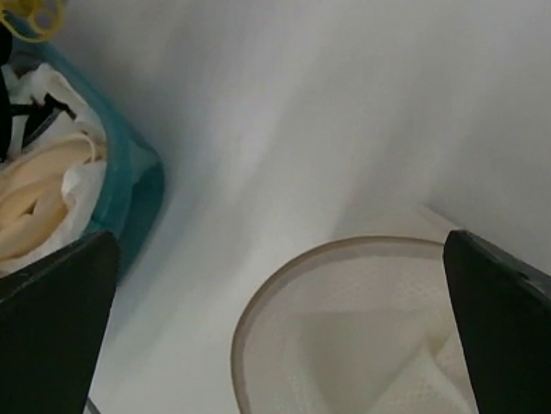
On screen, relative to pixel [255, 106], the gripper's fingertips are lower.
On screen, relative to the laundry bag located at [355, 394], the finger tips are higher.
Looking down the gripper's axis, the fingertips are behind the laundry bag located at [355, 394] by 40 millimeters.
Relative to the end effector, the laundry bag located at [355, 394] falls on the right.
